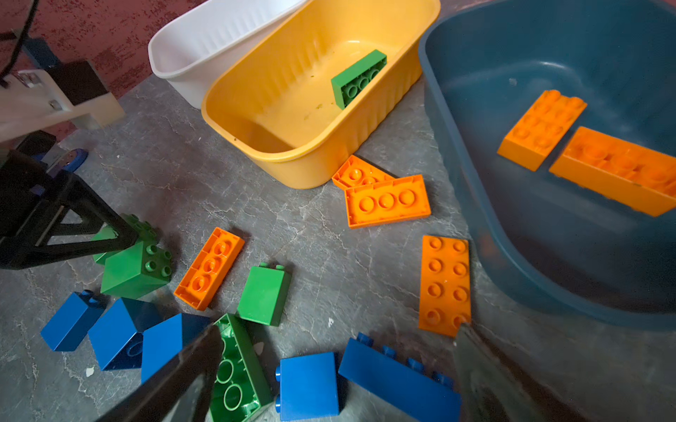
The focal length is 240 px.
Q: In photo terms, if a rope tied to the chunky orange brick at 536,134 is pulled leftwards, does the chunky orange brick at 536,134 move away from the centre or toward the centre?
A: toward the centre
Q: Which edge of the image, right or left, should be trimmed inward to remove the chunky orange brick at 536,134 while keeping the blue brick at 428,400?
A: right
